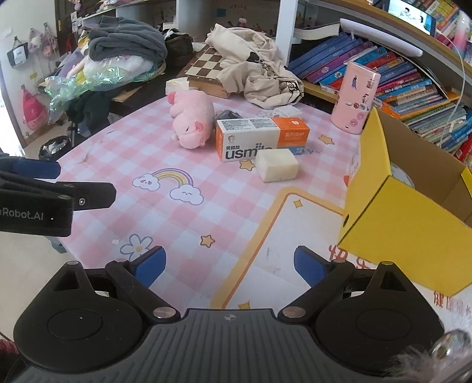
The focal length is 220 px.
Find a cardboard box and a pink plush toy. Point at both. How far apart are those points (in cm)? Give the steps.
Cardboard box: at (400, 229), depth ≈ 17.4 cm
Pink plush toy: at (192, 110), depth ≈ 31.6 cm
Difference across the image ≈ 28.4 cm
Depth difference = 31.6 - 17.4 = 14.2 cm
Straight-line distance = √(difference across the image² + depth difference²) = √(28.4² + 14.2²) = 31.8 cm
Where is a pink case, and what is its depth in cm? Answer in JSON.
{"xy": [359, 84], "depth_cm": 36.0}
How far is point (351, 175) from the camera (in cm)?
31.4
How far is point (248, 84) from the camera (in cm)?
45.8
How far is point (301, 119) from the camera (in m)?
0.456
